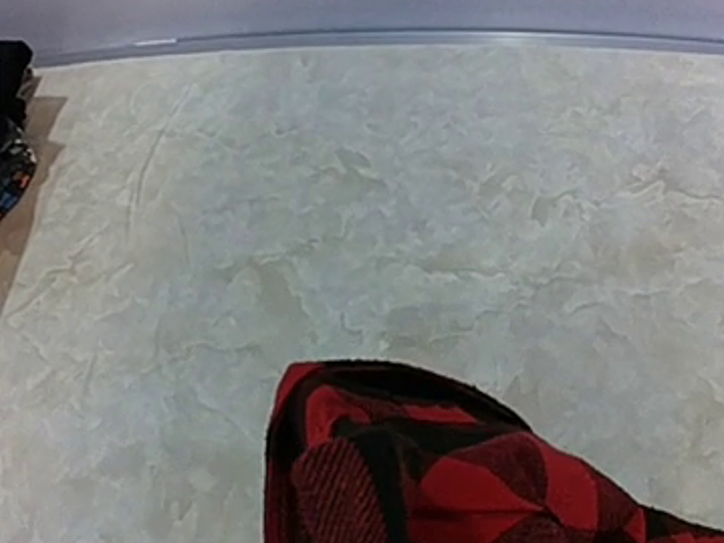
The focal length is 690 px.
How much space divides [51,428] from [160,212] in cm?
17.2

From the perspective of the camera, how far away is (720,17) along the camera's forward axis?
0.435 meters

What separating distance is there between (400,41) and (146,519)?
383 millimetres

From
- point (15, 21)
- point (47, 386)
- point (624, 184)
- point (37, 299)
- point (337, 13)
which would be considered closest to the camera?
point (624, 184)

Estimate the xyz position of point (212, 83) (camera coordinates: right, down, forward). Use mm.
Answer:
(-121, -151, 533)

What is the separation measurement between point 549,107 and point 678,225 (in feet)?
0.398

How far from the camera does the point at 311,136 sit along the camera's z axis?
483 millimetres

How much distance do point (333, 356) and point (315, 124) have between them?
7.02 inches

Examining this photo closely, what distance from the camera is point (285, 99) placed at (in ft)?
1.660

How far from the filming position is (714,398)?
336 millimetres

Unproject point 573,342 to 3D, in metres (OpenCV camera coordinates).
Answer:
(0.118, 0.040, 0.371)

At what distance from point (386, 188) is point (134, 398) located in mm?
212

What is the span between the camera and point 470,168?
0.439m

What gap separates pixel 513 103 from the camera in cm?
45.6

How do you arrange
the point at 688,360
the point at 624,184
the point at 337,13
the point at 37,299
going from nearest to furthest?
1. the point at 688,360
2. the point at 624,184
3. the point at 37,299
4. the point at 337,13

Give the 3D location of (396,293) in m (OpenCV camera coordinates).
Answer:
(0.020, 0.013, 0.411)

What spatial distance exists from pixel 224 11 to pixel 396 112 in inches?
7.46

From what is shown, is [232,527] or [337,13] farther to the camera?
[337,13]

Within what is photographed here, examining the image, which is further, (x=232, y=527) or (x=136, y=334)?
(x=136, y=334)

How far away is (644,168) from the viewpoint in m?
0.409

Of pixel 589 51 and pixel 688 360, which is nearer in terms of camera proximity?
pixel 688 360

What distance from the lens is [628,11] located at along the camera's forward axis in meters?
0.457

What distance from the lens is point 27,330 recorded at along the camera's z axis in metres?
0.464
